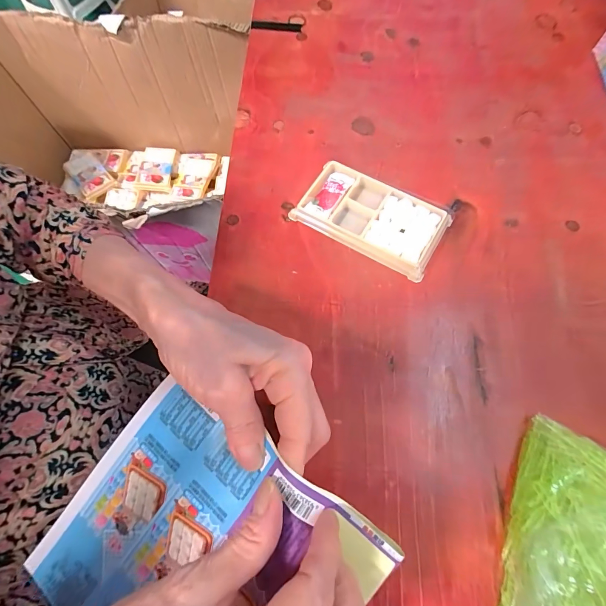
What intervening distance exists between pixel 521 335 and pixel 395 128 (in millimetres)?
255

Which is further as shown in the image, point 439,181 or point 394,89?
point 394,89

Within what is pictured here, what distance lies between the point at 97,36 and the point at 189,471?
2.597 ft

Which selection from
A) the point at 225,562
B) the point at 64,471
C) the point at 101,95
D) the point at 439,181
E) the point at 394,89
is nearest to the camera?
the point at 225,562

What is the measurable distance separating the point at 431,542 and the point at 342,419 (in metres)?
0.098

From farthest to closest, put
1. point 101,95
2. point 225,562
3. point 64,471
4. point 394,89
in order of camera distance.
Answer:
1. point 101,95
2. point 394,89
3. point 64,471
4. point 225,562

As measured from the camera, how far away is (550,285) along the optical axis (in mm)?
295

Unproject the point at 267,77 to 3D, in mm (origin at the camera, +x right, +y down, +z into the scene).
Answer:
(-45, -285, 420)

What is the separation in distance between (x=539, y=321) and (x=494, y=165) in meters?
0.174

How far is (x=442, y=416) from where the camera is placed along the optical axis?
0.256m

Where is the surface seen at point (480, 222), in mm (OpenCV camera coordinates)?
(174, -80, 326)

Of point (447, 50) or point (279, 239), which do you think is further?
point (447, 50)

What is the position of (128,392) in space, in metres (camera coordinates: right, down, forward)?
(-0.169, 0.087, 0.322)

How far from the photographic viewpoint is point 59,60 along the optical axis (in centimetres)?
65.6

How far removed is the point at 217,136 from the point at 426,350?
2.374ft

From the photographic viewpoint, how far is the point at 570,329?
28.2cm

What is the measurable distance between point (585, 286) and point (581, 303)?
0.058 ft

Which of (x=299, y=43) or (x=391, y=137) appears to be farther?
(x=299, y=43)

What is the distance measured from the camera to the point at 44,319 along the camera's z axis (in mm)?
303

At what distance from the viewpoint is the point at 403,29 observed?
452 millimetres

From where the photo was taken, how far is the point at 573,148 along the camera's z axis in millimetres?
361

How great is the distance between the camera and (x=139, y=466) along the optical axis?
0.674ft

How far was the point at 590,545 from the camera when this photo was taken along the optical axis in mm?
204
